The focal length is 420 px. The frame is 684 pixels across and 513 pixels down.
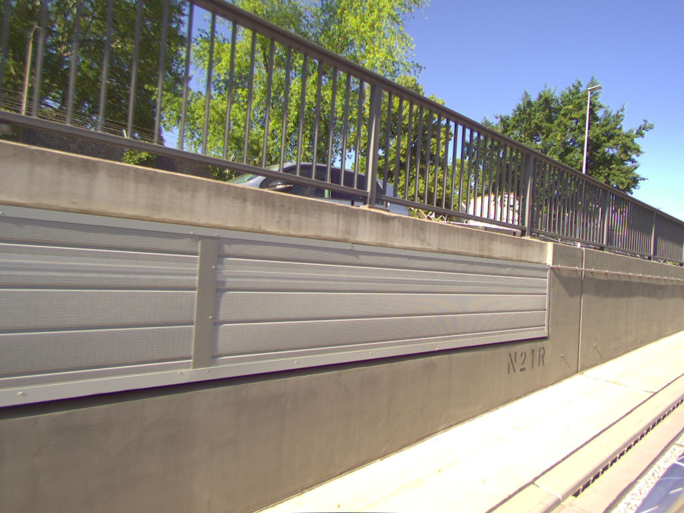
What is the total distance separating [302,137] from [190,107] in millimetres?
759

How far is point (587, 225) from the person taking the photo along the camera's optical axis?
578 centimetres

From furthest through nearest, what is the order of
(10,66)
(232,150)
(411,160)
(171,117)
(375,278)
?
(411,160)
(375,278)
(232,150)
(171,117)
(10,66)

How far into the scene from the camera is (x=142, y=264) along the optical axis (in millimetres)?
1982

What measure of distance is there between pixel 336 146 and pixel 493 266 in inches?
75.8

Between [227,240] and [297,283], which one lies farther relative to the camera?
[297,283]

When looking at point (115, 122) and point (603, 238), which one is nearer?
point (115, 122)

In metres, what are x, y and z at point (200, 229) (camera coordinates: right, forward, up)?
(-0.72, 2.18, 0.13)

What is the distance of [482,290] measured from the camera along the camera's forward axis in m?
3.83

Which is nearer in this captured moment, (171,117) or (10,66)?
(10,66)

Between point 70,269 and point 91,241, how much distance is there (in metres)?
0.14

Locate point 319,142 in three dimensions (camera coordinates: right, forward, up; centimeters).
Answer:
(-15, 288, 74)

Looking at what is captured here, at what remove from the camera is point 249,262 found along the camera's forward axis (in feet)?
7.67

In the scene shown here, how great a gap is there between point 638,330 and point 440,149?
17.2 ft

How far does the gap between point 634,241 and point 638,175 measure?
37.1 meters

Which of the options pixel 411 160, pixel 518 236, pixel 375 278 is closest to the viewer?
pixel 375 278

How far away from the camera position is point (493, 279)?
3.92 m

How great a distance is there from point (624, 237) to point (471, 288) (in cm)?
470

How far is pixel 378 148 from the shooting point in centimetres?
327

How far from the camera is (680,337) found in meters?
7.63

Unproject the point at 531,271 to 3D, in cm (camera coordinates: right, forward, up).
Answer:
(197, 440, -15)

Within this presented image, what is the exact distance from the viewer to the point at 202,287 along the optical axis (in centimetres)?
217

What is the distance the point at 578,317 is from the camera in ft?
16.8
